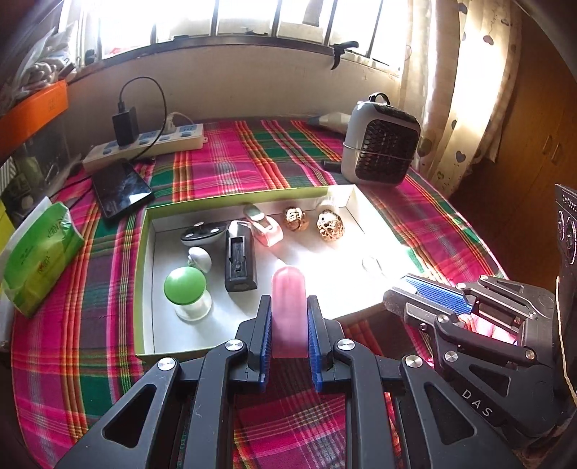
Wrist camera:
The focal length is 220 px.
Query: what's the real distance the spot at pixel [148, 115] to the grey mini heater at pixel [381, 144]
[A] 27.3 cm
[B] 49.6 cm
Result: [B] 49.6 cm
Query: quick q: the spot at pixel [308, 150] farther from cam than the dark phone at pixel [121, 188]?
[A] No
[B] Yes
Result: [B] Yes
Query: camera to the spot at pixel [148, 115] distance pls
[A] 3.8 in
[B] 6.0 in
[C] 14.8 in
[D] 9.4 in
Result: [C] 14.8 in
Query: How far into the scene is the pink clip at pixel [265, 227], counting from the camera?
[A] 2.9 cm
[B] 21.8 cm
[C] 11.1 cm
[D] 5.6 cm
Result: [B] 21.8 cm
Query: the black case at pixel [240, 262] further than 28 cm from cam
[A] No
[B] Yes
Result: [A] No
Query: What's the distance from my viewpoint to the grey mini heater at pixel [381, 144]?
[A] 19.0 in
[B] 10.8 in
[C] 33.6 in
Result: [B] 10.8 in
